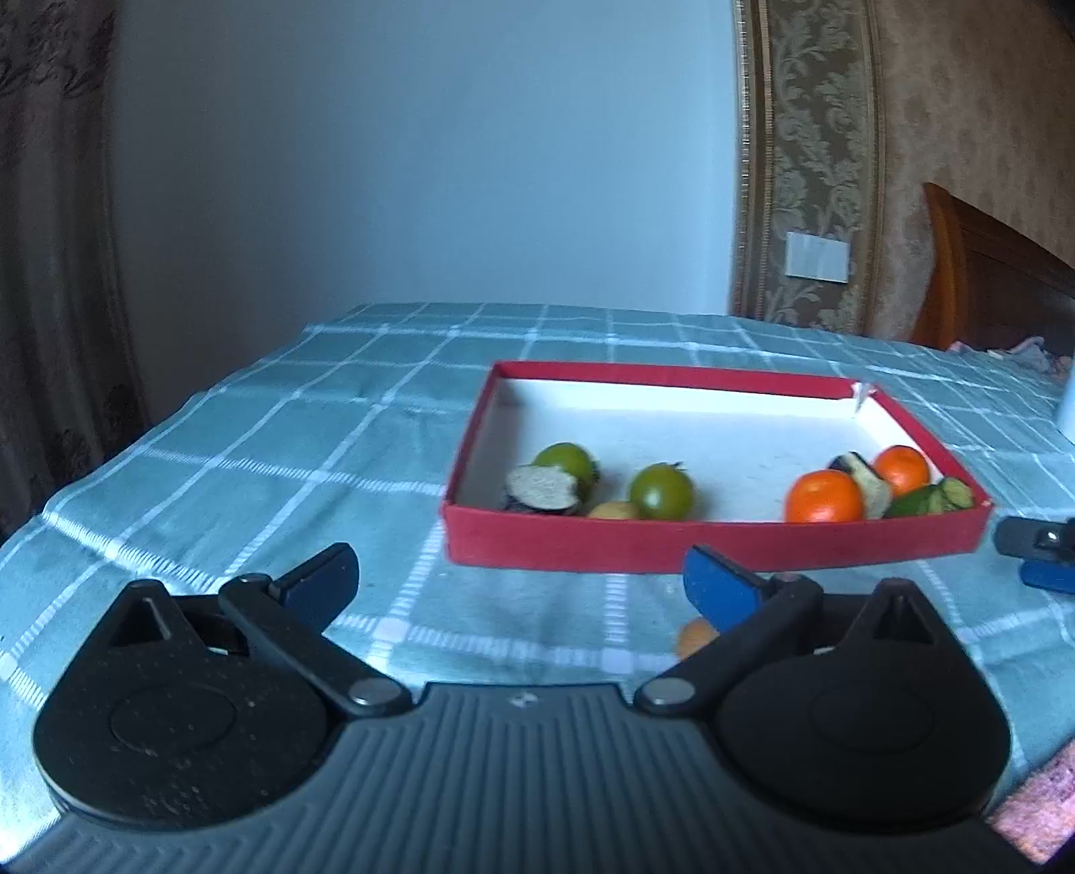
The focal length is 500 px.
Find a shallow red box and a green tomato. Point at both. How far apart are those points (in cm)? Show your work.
Shallow red box: at (748, 432), depth: about 33.8 cm
Green tomato: at (662, 489), depth: about 22.7 cm
Difference across the image: about 10.1 cm
Depth difference = 33.8 - 22.7 = 11.1 cm
Total distance = sqrt(difference across the image^2 + depth difference^2) = sqrt(10.1^2 + 11.1^2) = 15.0 cm
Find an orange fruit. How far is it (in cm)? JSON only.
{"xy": [823, 496], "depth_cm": 20.9}
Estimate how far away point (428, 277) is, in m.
0.860
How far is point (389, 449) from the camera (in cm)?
32.1
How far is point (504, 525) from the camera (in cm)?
20.5
